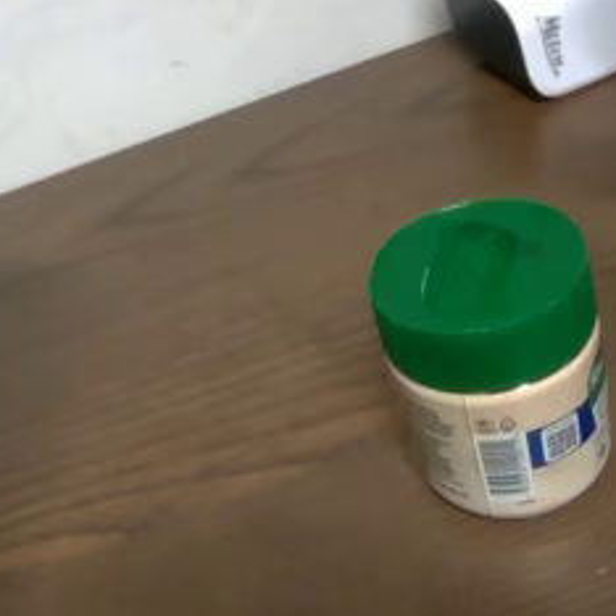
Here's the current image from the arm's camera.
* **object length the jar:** 101 mm
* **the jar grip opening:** 61 mm
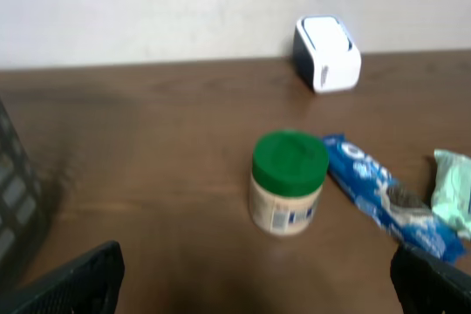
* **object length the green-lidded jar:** 100 mm
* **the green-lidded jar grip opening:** 60 mm
